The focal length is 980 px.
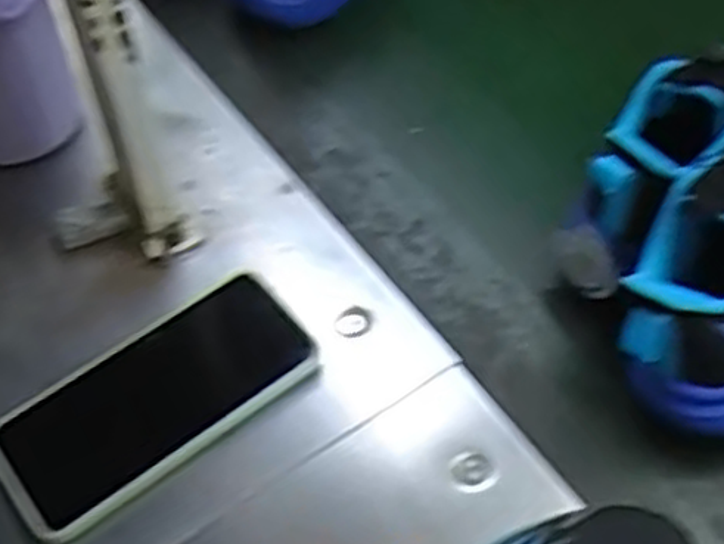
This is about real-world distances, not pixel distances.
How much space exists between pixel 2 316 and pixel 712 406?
15.17 inches

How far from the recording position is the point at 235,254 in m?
0.585

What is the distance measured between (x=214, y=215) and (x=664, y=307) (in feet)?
0.919

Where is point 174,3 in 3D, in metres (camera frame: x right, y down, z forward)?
(-0.142, -0.204, 0.743)

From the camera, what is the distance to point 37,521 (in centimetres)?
48.1

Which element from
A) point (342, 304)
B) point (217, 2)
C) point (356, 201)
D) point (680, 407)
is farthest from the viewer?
point (217, 2)

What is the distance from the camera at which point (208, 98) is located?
0.675m

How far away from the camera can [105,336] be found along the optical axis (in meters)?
0.540

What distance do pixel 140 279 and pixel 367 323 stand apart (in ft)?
0.437

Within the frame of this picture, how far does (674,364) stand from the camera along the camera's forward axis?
18.85 inches

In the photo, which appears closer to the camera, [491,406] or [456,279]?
[491,406]

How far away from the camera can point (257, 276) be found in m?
0.563

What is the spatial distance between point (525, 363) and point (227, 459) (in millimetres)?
172

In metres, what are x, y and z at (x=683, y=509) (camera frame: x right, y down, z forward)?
(0.166, 0.123, 0.502)

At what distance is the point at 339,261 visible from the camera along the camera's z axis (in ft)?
1.897

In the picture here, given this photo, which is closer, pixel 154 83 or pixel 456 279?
pixel 456 279

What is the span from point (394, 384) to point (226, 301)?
0.350 feet

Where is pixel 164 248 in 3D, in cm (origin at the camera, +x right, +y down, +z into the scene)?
(-11.6, -1.4, 58.5)

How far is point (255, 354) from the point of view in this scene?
52.9cm

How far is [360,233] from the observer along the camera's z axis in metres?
0.621

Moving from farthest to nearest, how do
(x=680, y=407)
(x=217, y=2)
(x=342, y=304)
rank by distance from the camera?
(x=217, y=2) → (x=342, y=304) → (x=680, y=407)

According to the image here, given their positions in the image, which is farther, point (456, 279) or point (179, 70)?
point (179, 70)

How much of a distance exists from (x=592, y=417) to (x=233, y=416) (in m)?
0.194
